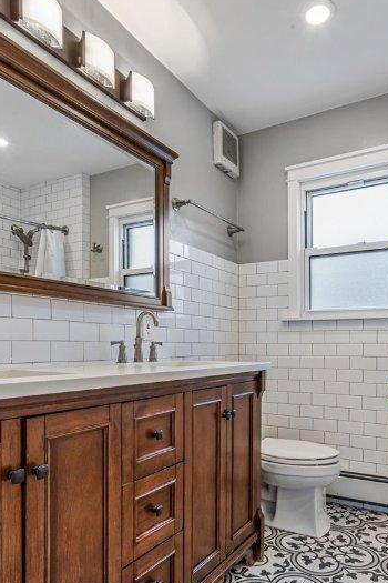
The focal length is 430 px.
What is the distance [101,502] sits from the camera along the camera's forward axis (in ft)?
3.77

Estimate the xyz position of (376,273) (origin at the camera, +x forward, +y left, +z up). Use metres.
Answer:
(2.64, -1.16, 0.11)

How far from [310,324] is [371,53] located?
158 centimetres

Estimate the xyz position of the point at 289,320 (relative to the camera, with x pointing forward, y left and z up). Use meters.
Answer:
(2.83, -0.65, -0.20)

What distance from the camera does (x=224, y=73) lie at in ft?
8.13

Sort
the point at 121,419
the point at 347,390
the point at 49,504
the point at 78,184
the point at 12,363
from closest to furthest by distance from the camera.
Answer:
the point at 49,504 → the point at 121,419 → the point at 12,363 → the point at 78,184 → the point at 347,390

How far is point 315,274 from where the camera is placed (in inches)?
112

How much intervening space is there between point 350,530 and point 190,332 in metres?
1.39

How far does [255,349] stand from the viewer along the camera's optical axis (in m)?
2.99

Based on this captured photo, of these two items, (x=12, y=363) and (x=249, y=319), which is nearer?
(x=12, y=363)

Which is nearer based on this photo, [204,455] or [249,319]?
[204,455]

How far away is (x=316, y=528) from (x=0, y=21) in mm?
2589

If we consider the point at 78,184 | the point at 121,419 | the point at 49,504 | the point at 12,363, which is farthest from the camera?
the point at 78,184

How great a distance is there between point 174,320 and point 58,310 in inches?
31.7

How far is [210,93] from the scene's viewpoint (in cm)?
266

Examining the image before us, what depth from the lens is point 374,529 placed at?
2222 mm

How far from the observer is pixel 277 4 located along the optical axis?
6.48 ft

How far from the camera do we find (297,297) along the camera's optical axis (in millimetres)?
2822

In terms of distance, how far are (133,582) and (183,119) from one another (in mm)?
2289

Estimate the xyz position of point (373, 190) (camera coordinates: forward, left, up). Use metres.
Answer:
(2.70, -1.15, 0.65)

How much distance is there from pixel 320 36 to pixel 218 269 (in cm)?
142

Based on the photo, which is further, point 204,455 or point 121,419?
point 204,455

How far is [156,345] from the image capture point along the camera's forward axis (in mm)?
2223
